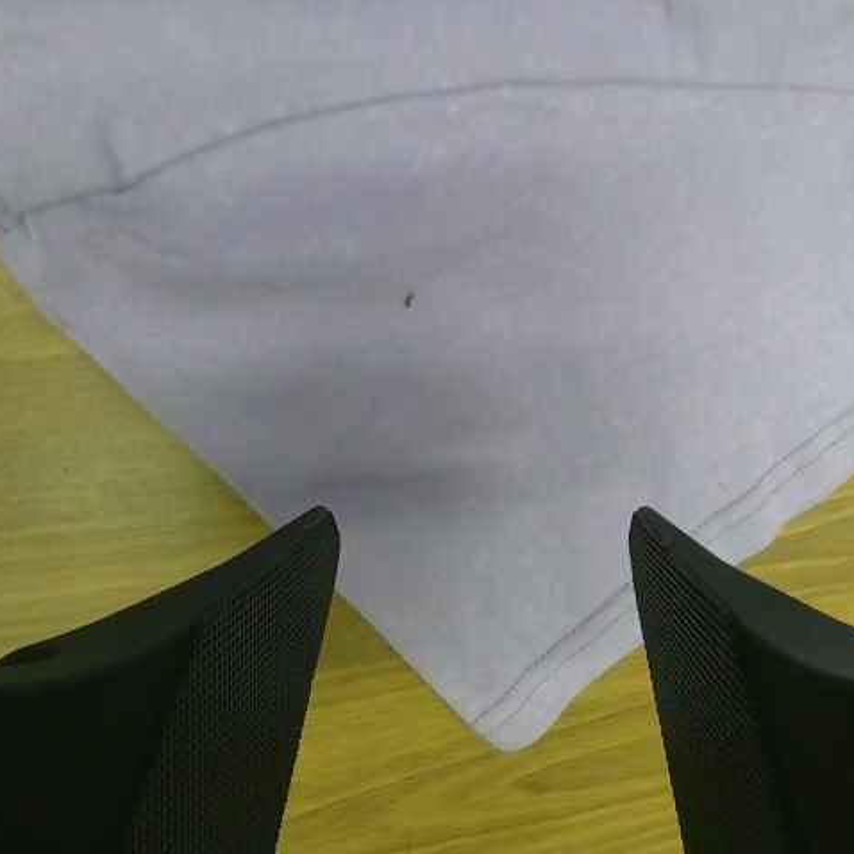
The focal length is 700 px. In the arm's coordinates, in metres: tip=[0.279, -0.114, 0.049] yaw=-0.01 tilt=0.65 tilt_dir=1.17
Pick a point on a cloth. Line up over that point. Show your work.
Cloth: at (481, 274)
Where the gripper would land: (442, 465)
Error right in the image ~ 0.011 m
Error up in the image ~ 0.049 m
Image right, in the arm's axes = (cos(yaw), sin(yaw)) = (cos(-0.01), sin(-0.01)) = (1.000, -0.010)
Image up, in the arm's axes = (-sin(yaw), cos(yaw)) = (0.010, 1.000)
Move = error right * image right + error up * image up = 0.011 * (1.000, -0.010) + 0.049 * (0.010, 1.000) = (0.011, 0.049) m
Goal = tip + move = (0.279, -0.114) + (0.011, 0.049) = (0.290, -0.065) m
Distance to move = sqrt(0.011**2 + 0.049**2) = 0.050 m
Lined up before moving (within 0.02 m)? 0.050 >= 0.02, so no
